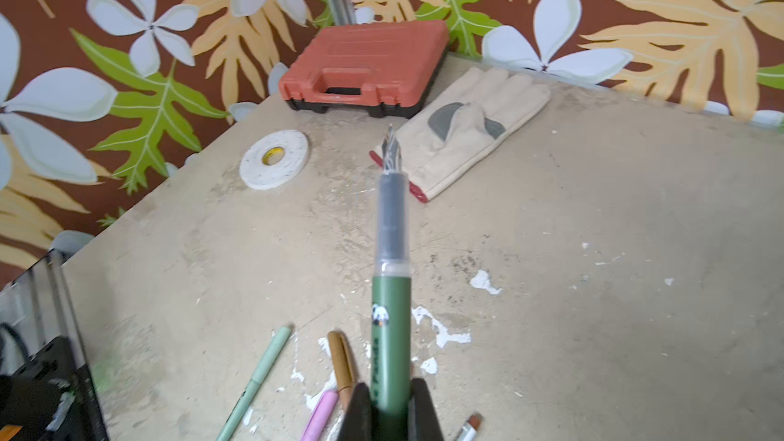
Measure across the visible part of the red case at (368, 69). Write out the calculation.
Physical size ≈ 26.8 cm
Edge pixels: (288, 69), (438, 69)
Size in the image = 438 − 288 = 150 px
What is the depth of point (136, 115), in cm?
53.8
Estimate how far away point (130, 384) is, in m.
0.36
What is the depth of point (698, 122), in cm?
36.7
